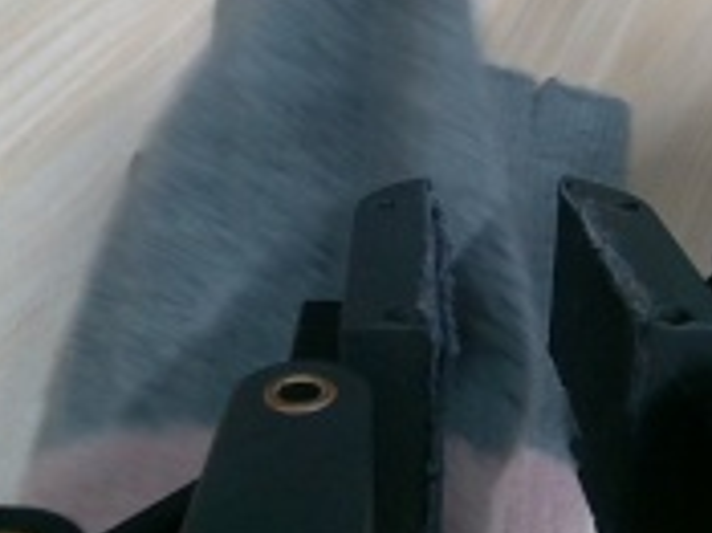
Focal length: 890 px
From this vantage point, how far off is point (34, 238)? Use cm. Roughly 19.1 centimetres.
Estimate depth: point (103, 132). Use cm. Roughly 20.5 centimetres.
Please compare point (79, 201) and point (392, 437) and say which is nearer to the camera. Point (392, 437).
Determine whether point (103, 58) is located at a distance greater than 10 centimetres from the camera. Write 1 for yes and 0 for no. 1
